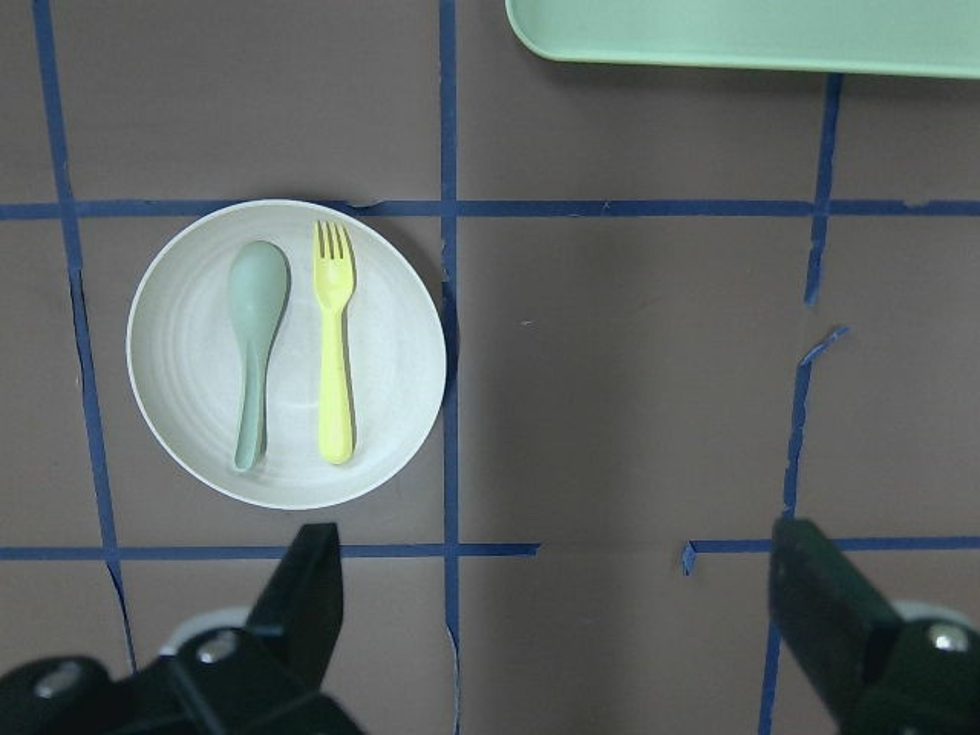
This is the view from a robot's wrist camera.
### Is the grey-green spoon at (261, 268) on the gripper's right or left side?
Left, no doubt.

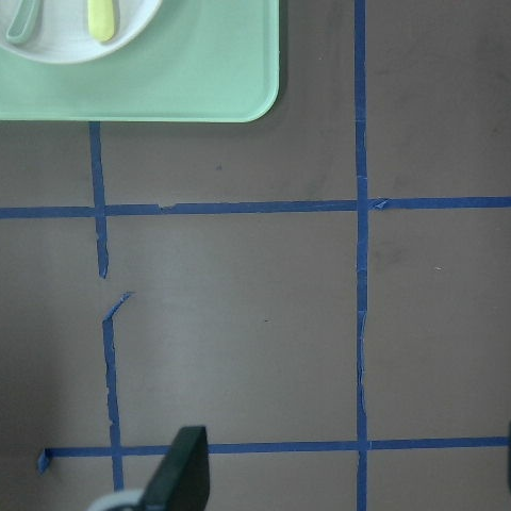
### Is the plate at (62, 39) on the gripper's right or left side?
Left, no doubt.

